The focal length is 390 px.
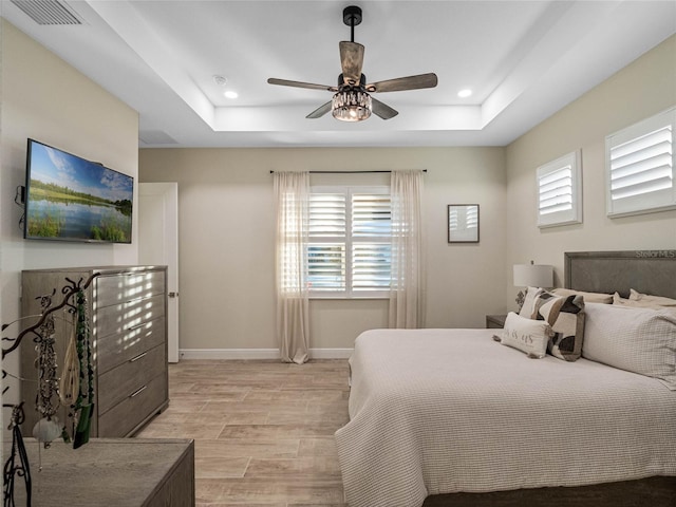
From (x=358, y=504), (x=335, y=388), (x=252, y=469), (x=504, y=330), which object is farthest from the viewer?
(x=335, y=388)

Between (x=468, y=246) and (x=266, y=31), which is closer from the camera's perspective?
(x=266, y=31)

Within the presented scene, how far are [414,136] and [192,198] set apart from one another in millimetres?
2810

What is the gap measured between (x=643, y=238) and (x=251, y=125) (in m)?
3.66

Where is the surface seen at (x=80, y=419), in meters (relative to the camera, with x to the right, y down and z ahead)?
(-0.74, 0.48, 1.10)

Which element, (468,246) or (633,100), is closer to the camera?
(633,100)

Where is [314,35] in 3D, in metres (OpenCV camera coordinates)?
(-0.18, -1.62, 2.86)

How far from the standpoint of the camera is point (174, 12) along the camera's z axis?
260cm

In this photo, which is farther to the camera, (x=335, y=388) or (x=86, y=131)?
(x=335, y=388)

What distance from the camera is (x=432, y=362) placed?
236 cm

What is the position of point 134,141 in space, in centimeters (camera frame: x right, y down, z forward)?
(-190, -105, 361)

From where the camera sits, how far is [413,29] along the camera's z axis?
2.81m

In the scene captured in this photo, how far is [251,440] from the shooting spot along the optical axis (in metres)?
2.79

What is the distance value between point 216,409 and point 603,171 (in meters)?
3.77

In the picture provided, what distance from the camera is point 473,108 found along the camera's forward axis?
4180 mm

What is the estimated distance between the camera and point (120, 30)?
246 centimetres

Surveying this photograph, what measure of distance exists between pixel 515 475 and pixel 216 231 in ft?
13.4

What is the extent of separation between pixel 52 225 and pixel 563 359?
3385mm

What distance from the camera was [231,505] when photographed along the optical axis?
2123 mm

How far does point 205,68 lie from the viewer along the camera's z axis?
10.9 feet

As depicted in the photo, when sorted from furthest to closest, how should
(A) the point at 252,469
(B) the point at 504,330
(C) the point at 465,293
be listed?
(C) the point at 465,293 > (B) the point at 504,330 > (A) the point at 252,469

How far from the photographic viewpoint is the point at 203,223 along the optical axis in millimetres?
4848

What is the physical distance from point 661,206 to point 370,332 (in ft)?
7.27
